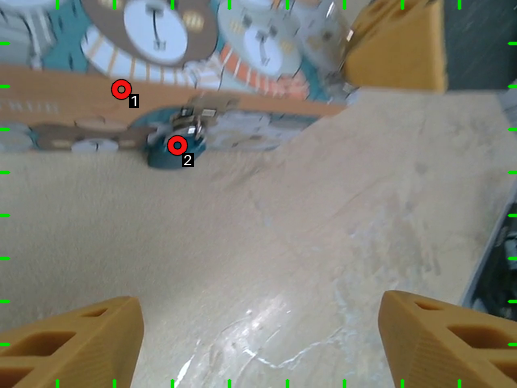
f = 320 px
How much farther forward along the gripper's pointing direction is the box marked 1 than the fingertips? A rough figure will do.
Depth-wise, along the approach, the box marked 1 lies in front of the fingers by 40 mm.

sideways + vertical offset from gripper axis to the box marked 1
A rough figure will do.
The planar move that aligns the end effector with the box marked 1 is 46 mm to the left and 57 mm up.

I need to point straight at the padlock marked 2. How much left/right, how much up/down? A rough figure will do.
Lining up the fingers on the padlock marked 2 means moving them 40 mm to the left and 24 mm up.

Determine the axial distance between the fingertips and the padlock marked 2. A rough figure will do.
The approach-axis offset between the TCP and the padlock marked 2 is 80 mm.

